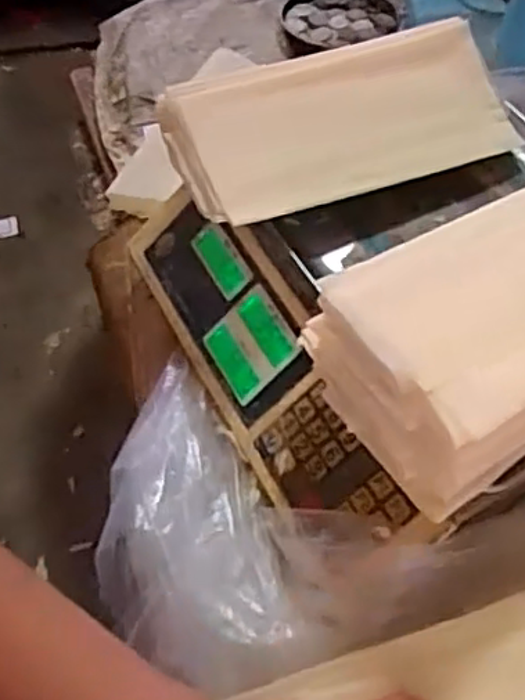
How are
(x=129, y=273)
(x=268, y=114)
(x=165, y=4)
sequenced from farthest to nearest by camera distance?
(x=165, y=4) > (x=129, y=273) > (x=268, y=114)

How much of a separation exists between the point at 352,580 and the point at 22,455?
75.4cm

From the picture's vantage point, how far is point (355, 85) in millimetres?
574

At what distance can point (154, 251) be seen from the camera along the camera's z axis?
0.638 m

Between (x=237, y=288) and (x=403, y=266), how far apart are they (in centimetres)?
17.8

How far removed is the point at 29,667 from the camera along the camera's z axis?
15.42 inches

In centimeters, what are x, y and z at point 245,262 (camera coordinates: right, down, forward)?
(-1.2, -6.5, 58.1)

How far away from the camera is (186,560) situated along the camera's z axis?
511 mm

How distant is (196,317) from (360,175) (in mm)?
166

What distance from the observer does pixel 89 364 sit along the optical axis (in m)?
1.185

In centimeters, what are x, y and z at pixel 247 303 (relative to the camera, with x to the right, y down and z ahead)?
(-1.1, -3.5, 57.9)

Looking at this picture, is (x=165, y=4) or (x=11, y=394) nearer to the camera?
(x=165, y=4)

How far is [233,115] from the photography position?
54.8 centimetres

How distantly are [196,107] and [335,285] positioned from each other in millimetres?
193

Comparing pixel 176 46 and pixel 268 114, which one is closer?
pixel 268 114

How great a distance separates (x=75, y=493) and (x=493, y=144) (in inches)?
28.25

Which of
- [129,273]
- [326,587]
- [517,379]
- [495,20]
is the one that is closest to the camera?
[517,379]

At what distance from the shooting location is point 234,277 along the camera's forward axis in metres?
0.586

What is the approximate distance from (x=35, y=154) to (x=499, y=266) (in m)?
1.237

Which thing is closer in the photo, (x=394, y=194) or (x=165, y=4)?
(x=394, y=194)

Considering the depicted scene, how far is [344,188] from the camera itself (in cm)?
53.2

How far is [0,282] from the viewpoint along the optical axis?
131.1cm

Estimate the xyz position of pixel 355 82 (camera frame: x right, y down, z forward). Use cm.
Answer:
(7.0, -20.1, 57.4)
